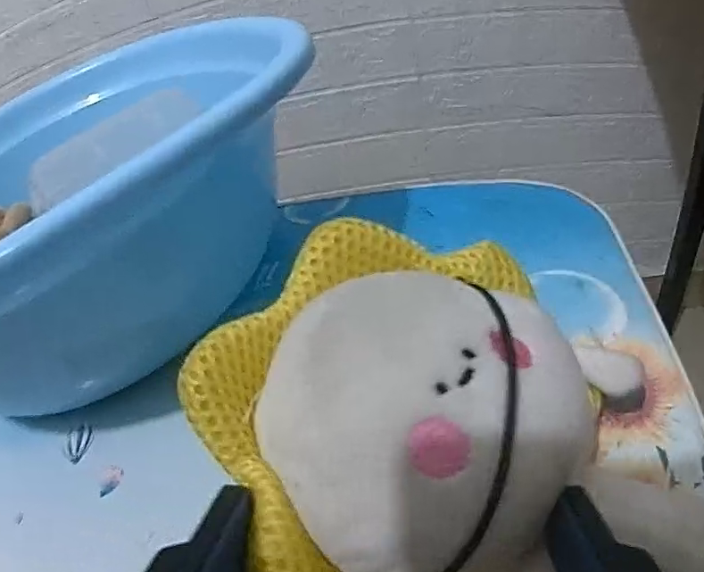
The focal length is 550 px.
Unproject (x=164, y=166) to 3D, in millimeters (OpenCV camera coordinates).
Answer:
(-48, -31, 134)

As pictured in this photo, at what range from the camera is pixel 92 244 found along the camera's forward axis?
0.471 ft

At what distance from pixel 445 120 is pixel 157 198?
1.950 feet

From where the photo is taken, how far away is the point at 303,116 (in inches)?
27.29

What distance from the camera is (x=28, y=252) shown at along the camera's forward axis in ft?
0.388

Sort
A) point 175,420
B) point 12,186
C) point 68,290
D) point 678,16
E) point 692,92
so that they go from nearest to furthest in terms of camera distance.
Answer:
point 68,290 → point 175,420 → point 12,186 → point 678,16 → point 692,92

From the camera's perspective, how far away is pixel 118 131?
0.169 meters

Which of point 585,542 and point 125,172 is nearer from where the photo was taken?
point 585,542

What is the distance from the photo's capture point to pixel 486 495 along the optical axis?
96 millimetres

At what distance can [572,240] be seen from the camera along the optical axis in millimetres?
226

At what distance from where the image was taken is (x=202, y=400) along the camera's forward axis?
0.124 meters

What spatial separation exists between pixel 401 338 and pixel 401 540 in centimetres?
4.0

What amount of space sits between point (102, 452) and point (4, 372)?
48 millimetres

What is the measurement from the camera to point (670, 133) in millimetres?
658

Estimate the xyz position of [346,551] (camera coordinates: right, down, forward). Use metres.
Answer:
(-0.002, 0.051, 0.097)

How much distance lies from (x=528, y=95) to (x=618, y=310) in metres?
0.543

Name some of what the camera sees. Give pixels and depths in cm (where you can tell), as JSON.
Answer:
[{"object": "yellow mesh collar", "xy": [294, 559]}, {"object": "light blue basin", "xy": [79, 301], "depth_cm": 15.4}]

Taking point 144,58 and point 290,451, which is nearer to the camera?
point 290,451
